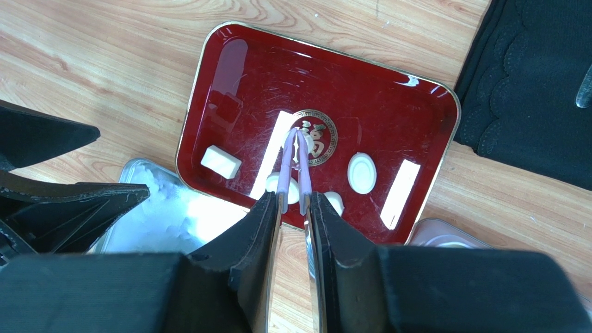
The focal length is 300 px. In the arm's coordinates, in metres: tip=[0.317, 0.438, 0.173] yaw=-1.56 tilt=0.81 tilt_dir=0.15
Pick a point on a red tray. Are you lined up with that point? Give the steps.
Red tray: at (278, 83)
Where the gripper would land if it went straight down: (316, 170)
Gap right in the picture ~ -0.036 m
Gap up in the picture ~ 0.084 m
Picture right, in the arm's axes = (cos(yaw), sin(yaw)) = (cos(-1.56), sin(-1.56)) = (0.011, -1.000)
Picture up, in the arm's axes = (-sin(yaw), cos(yaw)) = (1.000, 0.011)
Move = gap right * picture right + gap up * picture up = -0.036 * (0.011, -1.000) + 0.084 * (1.000, 0.011) = (0.084, 0.037) m
Goal = tip + move = (0.317, 0.438) + (0.084, 0.037) = (0.401, 0.475) m
Length of the move = sqrt(0.084**2 + 0.037**2) = 0.092 m
Lined up (within 0.02 m)? 0.092 >= 0.02, so no
